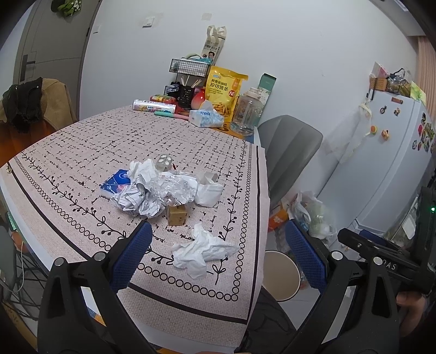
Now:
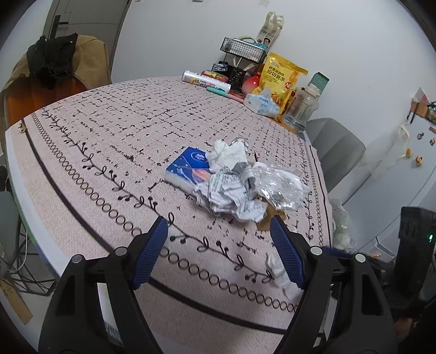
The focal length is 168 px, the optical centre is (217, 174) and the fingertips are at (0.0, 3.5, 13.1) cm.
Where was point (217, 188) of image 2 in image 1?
[123, 194]
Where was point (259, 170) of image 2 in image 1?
[159, 177]
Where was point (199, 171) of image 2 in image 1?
[122, 186]
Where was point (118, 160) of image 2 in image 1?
[74, 186]
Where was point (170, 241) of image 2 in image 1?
[101, 234]
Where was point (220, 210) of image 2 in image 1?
[126, 209]
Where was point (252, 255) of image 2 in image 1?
[159, 243]
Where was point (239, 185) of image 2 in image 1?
[136, 190]
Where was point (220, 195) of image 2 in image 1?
[125, 199]
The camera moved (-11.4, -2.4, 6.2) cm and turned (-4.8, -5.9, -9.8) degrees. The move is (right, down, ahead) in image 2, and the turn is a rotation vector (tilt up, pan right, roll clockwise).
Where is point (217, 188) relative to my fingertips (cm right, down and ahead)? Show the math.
Match in image 1: (123, 194)
Lens distortion: too large to triangulate
Depth ≈ 16.5 cm
Right of the camera = (x - centre x) * depth / focal length = (217 - 217) * 16.5 / 168 = 0.0 cm
Down from the camera = (y - centre y) * depth / focal length = (188 - 174) * 16.5 / 168 = 1.4 cm
Offset = (right, down, depth) - fingertips = (0.0, 1.4, 16.5) - (0.0, 3.5, 13.1) = (0.0, -2.1, 3.4) cm
Is that point where the fingertips would close? no
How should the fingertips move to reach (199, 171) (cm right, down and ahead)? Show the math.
Match in image 1: (122, 186)
Lens distortion: too large to triangulate
Depth ≈ 21.3 cm
Right of the camera = (x - centre x) * depth / focal length = (199 - 217) * 21.3 / 168 = -2.3 cm
Down from the camera = (y - centre y) * depth / focal length = (171 - 174) * 21.3 / 168 = -0.4 cm
Offset = (right, down, depth) - fingertips = (-2.3, -0.4, 21.3) - (0.0, 3.5, 13.1) = (-2.3, -3.9, 8.2) cm
Is that point where the fingertips would close? no
